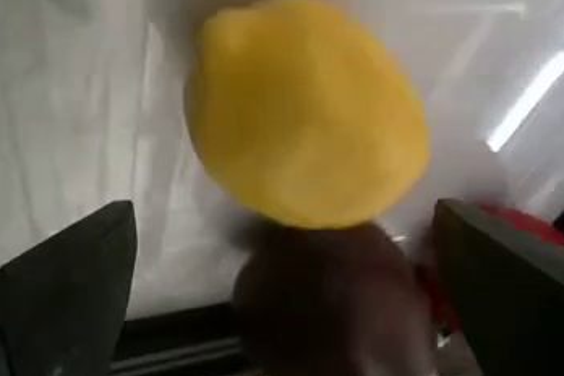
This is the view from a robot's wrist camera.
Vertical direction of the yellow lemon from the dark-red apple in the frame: up
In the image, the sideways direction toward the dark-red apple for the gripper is right.
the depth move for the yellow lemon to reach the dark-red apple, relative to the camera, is farther
